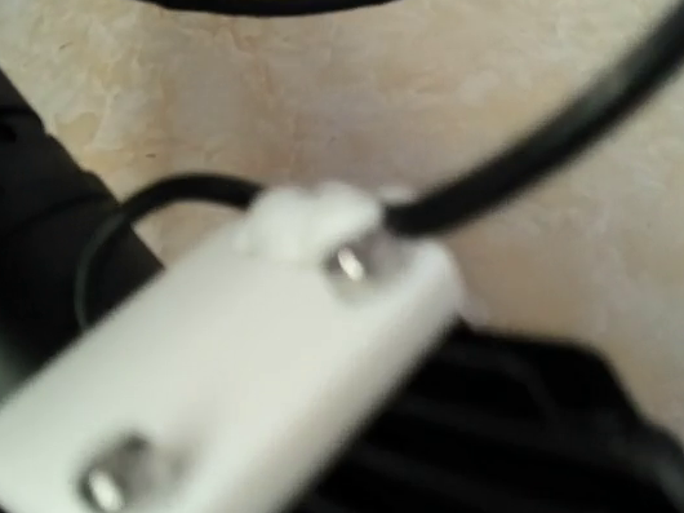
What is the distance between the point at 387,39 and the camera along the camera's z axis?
1.111 feet

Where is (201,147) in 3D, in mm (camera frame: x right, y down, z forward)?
(-68, -52, 311)

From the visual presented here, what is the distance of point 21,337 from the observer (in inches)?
3.94

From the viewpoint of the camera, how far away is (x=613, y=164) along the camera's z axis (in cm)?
28.9

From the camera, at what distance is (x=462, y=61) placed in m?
0.33

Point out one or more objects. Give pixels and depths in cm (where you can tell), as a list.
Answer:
- blurred white bracket [248, 354]: 5.1 cm
- black cable [569, 120]

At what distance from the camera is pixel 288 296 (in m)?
0.06

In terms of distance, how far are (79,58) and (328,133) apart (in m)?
0.16

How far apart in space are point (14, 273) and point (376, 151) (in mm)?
216

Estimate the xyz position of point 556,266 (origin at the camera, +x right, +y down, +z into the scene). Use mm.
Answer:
(89, 5, 266)

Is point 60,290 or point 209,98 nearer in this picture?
point 60,290

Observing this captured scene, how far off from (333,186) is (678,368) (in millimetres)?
165

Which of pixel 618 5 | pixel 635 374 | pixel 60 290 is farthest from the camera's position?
pixel 618 5

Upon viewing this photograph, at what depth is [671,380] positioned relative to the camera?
0.780ft

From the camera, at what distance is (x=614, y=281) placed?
26.0 centimetres

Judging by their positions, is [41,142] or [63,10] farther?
[63,10]

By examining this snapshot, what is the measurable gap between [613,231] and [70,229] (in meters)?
0.23

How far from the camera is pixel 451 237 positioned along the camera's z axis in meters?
0.28
